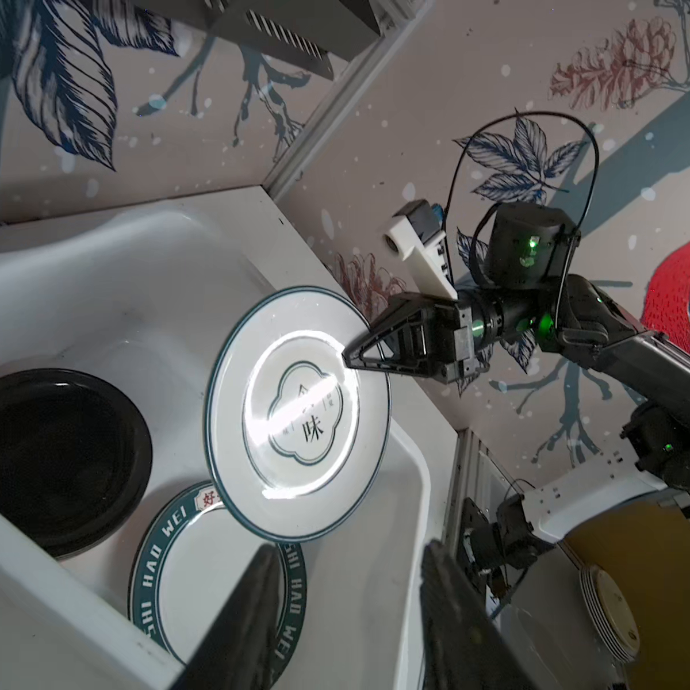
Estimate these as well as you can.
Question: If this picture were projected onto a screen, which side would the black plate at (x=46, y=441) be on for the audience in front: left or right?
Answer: left

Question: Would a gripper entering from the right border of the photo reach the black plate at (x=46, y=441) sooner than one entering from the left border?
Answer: no

